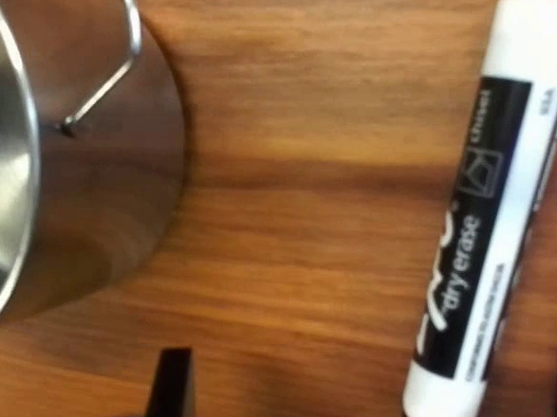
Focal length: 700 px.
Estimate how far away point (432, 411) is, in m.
0.165
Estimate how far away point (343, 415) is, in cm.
19.1
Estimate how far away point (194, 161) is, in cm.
19.2
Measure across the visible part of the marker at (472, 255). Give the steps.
True span ≈ 1.8 cm
Edges: (439, 247), (519, 267)
Span in pixels = √((519 − 439)² + (267 − 247)²) = 82 px
